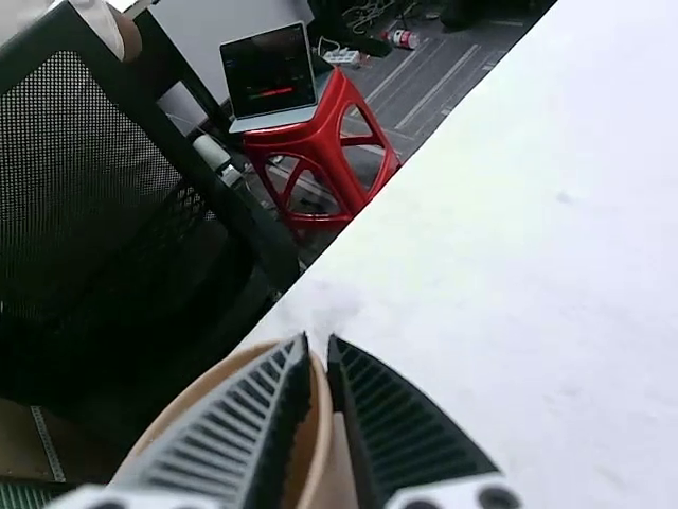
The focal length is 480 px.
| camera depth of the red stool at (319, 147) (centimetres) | 118.5 |
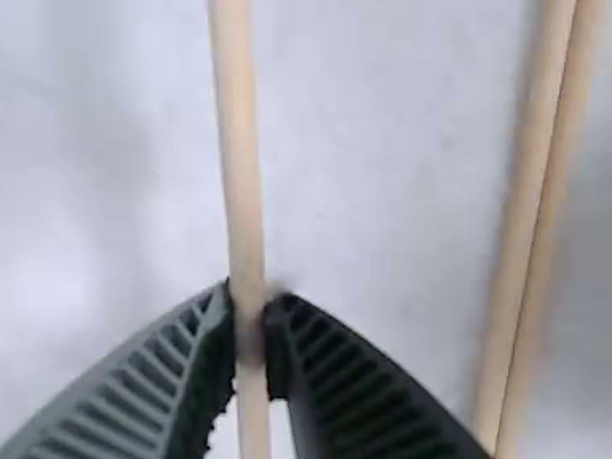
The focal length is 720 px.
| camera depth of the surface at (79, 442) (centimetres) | 9.2 |
